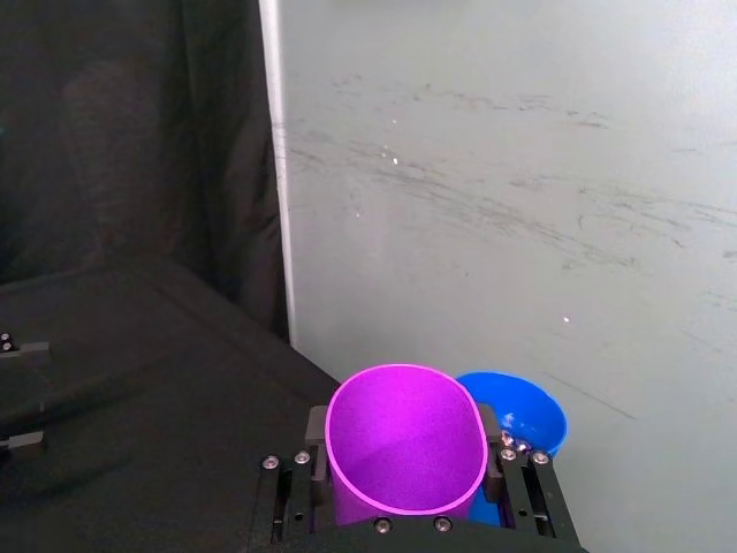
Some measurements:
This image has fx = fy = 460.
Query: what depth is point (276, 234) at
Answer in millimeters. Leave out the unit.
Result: 1003
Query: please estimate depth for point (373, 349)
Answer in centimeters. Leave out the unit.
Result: 90.3
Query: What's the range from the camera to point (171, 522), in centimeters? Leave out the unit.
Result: 35.1
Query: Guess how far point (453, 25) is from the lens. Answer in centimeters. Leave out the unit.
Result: 57.9
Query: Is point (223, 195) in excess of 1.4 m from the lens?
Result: No
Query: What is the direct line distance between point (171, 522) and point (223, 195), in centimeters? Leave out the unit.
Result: 63.7
